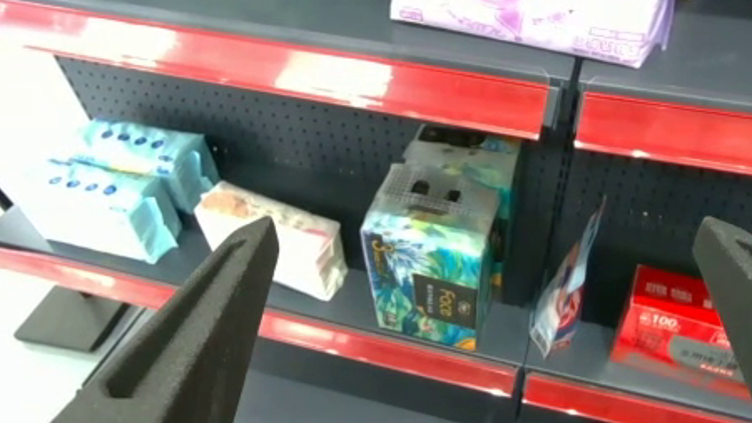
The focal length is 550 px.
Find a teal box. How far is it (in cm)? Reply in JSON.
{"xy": [428, 221], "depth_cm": 56.8}
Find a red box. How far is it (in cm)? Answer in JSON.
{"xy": [670, 331], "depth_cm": 60.6}
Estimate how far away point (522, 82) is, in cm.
38.9
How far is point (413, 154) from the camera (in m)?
0.642
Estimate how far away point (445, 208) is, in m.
0.578
